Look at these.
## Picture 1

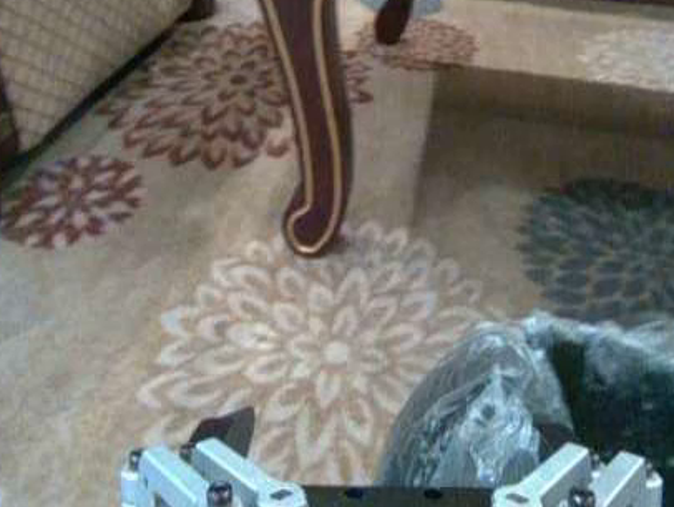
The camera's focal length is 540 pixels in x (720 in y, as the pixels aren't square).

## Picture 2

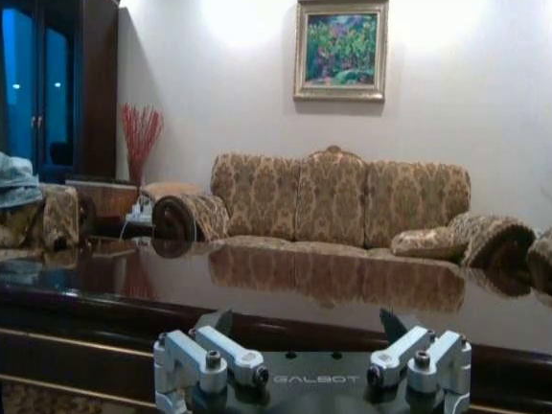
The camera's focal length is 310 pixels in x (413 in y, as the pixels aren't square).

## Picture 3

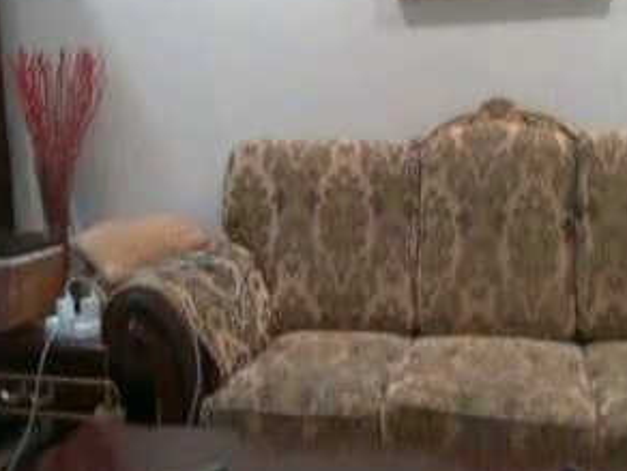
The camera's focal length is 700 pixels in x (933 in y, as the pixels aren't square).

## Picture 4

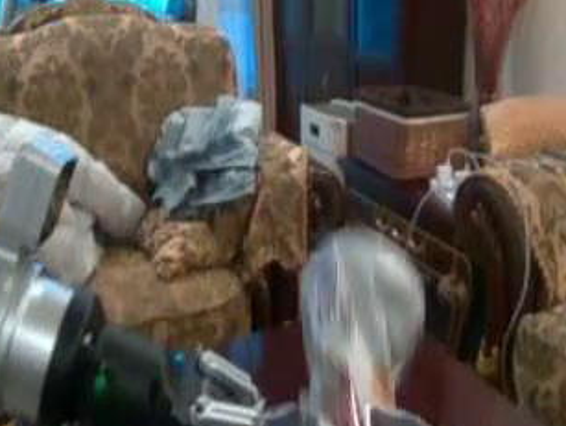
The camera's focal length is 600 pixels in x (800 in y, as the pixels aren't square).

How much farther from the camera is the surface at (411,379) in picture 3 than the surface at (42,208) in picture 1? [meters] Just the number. 1.058
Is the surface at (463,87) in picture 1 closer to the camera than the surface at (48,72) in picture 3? yes
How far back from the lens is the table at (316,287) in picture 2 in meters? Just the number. 0.931
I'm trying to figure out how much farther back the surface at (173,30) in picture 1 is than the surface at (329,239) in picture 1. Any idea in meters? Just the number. 0.552
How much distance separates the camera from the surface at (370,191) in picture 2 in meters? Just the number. 2.381
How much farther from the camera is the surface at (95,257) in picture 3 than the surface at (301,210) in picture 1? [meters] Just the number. 1.793
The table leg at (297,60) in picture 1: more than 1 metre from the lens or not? no
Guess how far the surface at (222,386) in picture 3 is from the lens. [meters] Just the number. 2.076
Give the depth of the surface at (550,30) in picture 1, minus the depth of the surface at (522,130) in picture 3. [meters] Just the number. -1.018
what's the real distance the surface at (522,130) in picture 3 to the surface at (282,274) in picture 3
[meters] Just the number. 0.934
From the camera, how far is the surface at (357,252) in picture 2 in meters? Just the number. 2.050
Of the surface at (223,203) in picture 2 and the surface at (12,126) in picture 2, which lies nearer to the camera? surface at (223,203) in picture 2
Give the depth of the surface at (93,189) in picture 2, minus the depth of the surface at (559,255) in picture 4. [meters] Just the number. 0.675
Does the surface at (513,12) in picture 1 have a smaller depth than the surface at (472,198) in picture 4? yes
